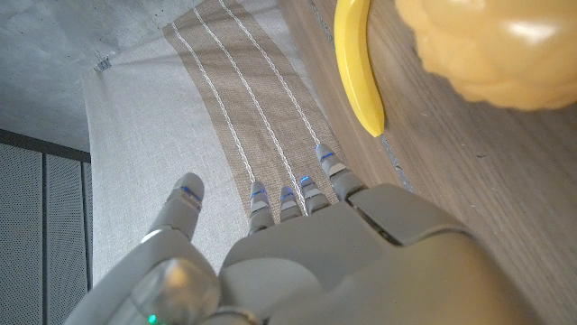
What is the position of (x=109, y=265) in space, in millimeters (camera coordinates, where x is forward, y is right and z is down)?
(584, -505, 262)

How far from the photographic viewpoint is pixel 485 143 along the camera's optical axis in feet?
0.448

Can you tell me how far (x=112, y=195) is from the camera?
0.655 metres

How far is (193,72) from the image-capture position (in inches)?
29.12

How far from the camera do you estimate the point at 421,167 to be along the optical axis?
221mm

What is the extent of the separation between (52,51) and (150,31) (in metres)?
0.381

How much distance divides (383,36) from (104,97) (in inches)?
40.47

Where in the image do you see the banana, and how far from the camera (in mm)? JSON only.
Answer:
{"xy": [358, 62], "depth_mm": 233}

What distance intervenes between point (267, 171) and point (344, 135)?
22.9 centimetres

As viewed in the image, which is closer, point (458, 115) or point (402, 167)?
point (458, 115)

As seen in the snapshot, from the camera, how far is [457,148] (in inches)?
6.37

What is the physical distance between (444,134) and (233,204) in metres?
0.503

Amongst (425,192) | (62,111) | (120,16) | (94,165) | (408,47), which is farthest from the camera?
(62,111)

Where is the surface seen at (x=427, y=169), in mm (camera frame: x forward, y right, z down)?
(210, 149, 2)

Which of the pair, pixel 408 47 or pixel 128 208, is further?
pixel 128 208

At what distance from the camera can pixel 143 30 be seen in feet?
2.932

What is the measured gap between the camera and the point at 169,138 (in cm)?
68.1

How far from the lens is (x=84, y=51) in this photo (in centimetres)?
87.8
